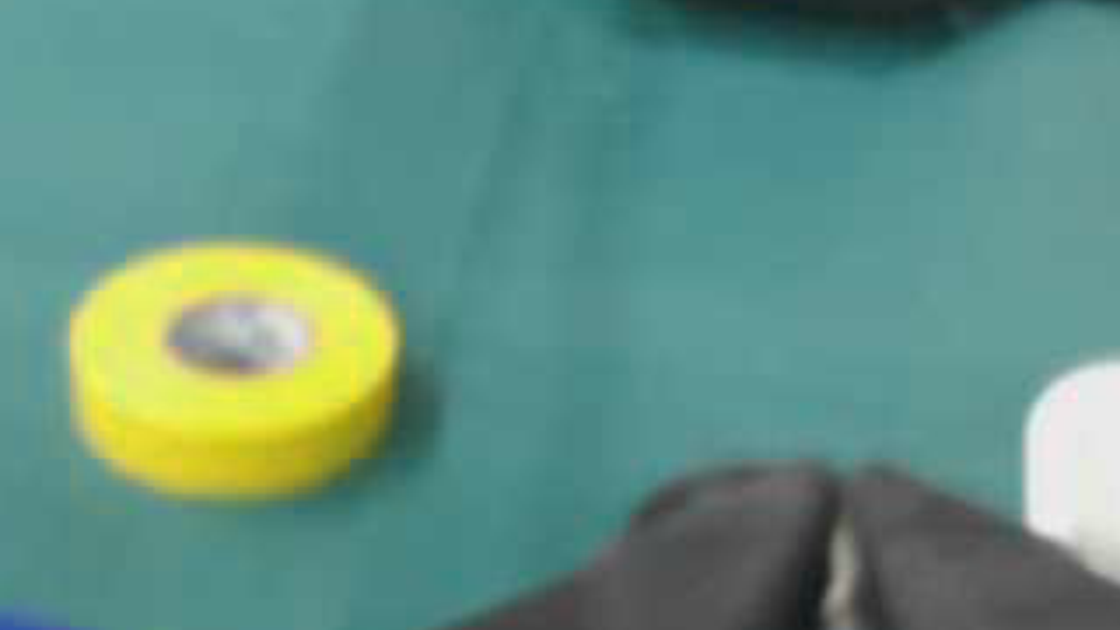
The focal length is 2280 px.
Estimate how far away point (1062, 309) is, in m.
0.65
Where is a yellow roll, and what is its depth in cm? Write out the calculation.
Pixel: (229, 365)
Opposite edges: (71, 372), (393, 372)
Span in pixels = 393 - 71 = 322 px
Actual span: about 7.2 cm
Distance from the camera = focal length * actual span / span in pixels = 2280 * 7.2 / 322 = 51.0 cm
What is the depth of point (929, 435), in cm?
58.8
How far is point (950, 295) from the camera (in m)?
0.64
